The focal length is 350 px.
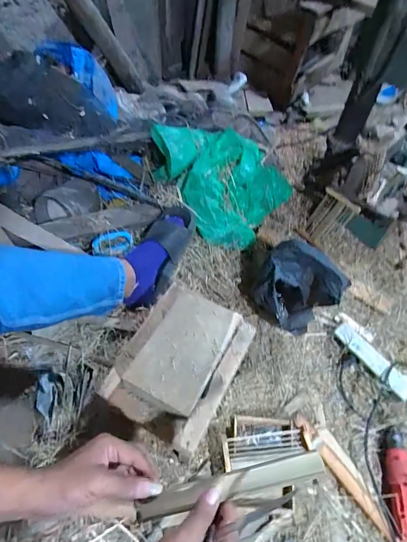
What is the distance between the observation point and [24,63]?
87.1cm

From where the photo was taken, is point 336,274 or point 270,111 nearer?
point 336,274

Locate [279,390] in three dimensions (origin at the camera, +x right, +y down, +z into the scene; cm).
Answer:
(16.6, 26.1, 76.6)

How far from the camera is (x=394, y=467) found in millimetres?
688

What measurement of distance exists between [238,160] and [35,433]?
31.51 inches

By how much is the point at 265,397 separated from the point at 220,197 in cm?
48.2

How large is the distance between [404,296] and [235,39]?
4.716ft

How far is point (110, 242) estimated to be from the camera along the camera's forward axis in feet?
2.969

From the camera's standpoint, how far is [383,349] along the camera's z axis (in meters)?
0.856

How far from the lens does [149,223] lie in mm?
912

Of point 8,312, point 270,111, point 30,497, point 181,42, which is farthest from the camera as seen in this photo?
point 181,42

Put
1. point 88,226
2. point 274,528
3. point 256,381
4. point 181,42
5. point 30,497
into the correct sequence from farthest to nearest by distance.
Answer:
point 181,42 > point 88,226 > point 256,381 > point 274,528 > point 30,497

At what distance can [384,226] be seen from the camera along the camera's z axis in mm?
922

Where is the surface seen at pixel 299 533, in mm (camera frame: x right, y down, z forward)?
(170, 468, 624)

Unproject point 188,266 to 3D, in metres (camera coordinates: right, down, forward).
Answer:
(-0.038, -0.011, 0.889)

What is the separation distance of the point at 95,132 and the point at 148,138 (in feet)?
0.459

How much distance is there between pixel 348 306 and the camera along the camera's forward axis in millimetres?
905

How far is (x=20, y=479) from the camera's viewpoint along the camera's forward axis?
364mm

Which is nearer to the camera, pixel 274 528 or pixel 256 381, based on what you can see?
pixel 274 528

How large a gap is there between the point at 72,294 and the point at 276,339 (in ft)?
1.547

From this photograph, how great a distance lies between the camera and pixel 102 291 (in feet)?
2.378

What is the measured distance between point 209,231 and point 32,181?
0.531 m

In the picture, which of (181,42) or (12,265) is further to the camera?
(181,42)
